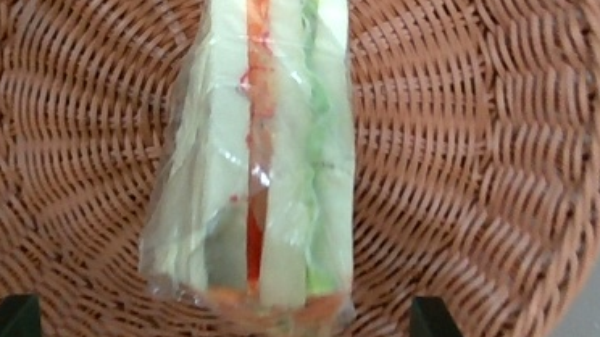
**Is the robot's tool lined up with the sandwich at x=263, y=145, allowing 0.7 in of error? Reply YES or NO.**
NO

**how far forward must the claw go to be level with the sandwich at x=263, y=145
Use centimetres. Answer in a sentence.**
Only counting the approach direction, the sandwich at x=263, y=145 is forward of the fingertip plane by 2.9 cm.

